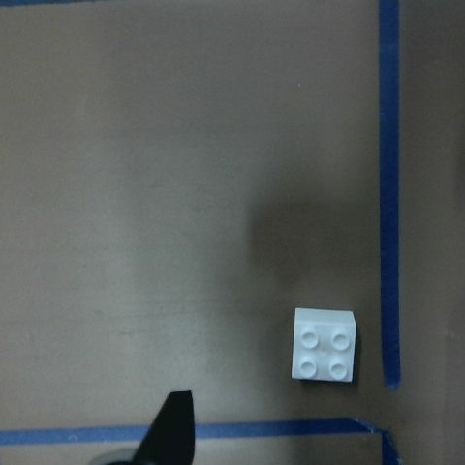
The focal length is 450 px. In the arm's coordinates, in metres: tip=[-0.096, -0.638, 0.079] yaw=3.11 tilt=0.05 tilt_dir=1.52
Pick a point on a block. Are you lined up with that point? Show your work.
Block: pixel (325, 333)
Where the gripper would land: (322, 315)
Gap right in the picture ≈ 0.001 m
Gap up in the picture ≈ -0.009 m
Picture right, in the arm's axes = (cos(yaw), sin(yaw)) = (cos(3.11), sin(3.11)) = (-1.000, 0.032)
Picture up, in the arm's axes = (-sin(yaw), cos(yaw)) = (-0.032, -1.000)
Move = gap right × picture right + gap up × picture up = 0.001 × (-1.000, 0.032) + (-0.009) × (-0.032, -1.000) = (-0.001, 0.009) m
Goal = tip + move = (-0.096, -0.638) + (-0.001, 0.009) = (-0.097, -0.629) m
Distance to move = √((-0.001)² + 0.009²) = 0.009 m
Lined up (within 0.02 m)? 0.009 < 0.02, so yes
